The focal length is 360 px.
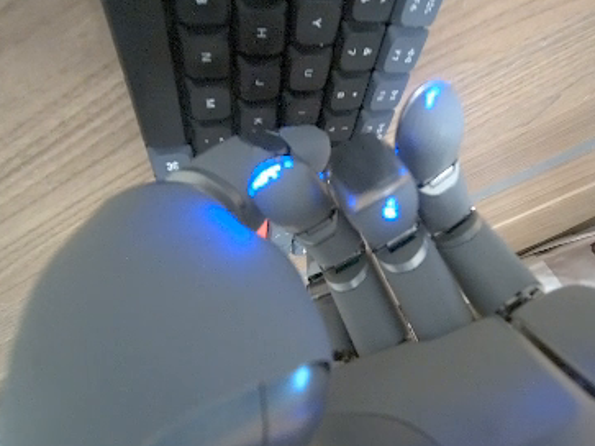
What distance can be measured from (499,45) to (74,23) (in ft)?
0.611

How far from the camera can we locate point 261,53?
0.460 ft

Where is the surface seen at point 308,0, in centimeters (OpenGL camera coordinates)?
(0.5, 6.7, -12.6)

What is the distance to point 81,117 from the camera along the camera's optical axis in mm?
170

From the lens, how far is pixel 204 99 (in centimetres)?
15.1

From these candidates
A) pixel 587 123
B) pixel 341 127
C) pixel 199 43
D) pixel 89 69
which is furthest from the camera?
pixel 587 123

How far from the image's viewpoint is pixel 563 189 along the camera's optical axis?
1.148 ft

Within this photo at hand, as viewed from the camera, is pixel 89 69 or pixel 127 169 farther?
pixel 127 169

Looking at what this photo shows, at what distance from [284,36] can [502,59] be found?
12.9 cm

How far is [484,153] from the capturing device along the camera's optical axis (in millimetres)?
262

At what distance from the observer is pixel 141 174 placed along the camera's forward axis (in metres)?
0.203

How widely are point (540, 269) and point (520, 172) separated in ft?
0.773

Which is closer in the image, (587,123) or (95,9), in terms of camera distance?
(95,9)

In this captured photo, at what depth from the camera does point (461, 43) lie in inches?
7.02

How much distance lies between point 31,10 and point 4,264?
6.42 inches

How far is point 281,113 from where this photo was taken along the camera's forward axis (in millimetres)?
166

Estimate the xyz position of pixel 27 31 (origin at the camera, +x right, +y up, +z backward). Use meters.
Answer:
(-0.089, 0.058, -0.139)

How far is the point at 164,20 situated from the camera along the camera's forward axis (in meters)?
0.127

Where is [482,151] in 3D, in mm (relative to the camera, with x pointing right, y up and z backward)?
(138, 48, -260)

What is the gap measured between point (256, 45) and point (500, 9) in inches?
4.63

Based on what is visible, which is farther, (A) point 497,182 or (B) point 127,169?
(A) point 497,182

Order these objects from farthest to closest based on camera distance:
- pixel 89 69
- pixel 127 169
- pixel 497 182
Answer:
pixel 497 182 → pixel 127 169 → pixel 89 69

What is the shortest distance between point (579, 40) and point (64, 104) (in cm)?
25.6
